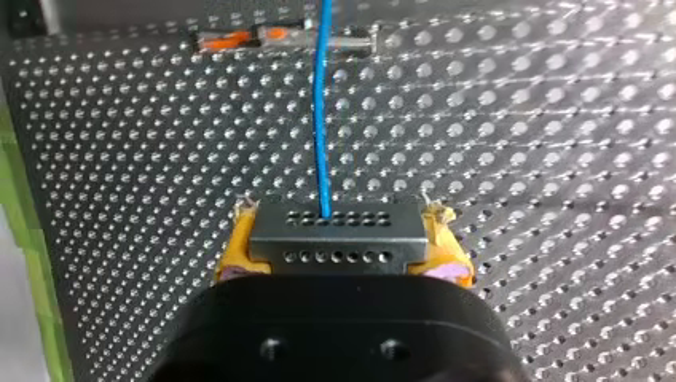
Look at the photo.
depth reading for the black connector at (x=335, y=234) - 4 in
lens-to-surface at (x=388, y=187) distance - 15 in
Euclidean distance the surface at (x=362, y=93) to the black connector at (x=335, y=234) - 11 in
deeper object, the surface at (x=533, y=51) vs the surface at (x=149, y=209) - the surface at (x=149, y=209)
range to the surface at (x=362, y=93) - 14 in
